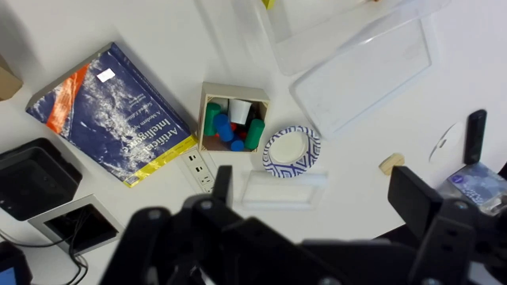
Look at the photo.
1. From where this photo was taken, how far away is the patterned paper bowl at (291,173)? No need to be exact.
about 77 cm
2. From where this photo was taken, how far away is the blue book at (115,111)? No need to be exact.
about 54 cm
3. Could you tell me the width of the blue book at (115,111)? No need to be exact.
about 24 cm
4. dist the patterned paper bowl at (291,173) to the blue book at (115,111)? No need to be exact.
about 45 cm
